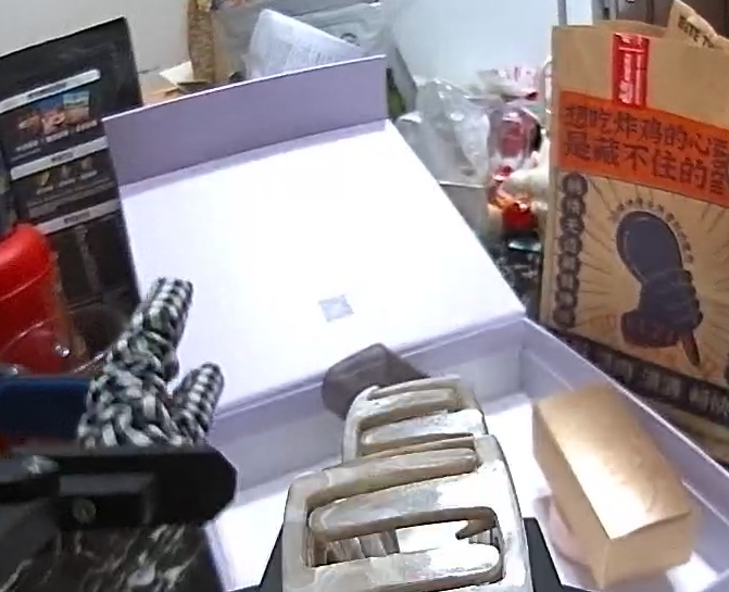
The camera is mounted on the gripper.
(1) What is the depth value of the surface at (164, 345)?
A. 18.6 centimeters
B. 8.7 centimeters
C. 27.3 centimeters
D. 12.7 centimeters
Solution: A. 18.6 centimeters
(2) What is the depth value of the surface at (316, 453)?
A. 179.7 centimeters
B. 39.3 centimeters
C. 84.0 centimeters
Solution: B. 39.3 centimeters
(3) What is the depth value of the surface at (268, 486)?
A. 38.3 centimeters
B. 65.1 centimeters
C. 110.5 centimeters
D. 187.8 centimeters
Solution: A. 38.3 centimeters
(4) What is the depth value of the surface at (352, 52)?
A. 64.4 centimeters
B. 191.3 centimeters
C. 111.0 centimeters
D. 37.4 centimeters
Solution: A. 64.4 centimeters
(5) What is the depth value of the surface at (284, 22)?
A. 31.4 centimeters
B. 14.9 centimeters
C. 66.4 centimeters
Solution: C. 66.4 centimeters
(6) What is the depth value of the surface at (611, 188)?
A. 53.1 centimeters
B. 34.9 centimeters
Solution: B. 34.9 centimeters
